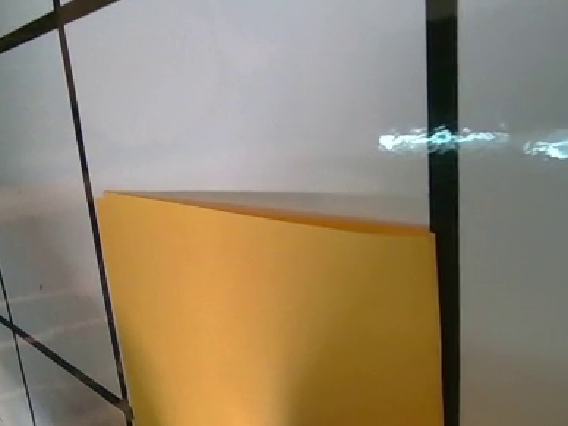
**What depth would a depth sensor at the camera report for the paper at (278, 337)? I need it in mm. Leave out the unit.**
94

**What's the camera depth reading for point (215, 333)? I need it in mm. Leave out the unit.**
108

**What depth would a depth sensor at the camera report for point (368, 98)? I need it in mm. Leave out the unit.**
73

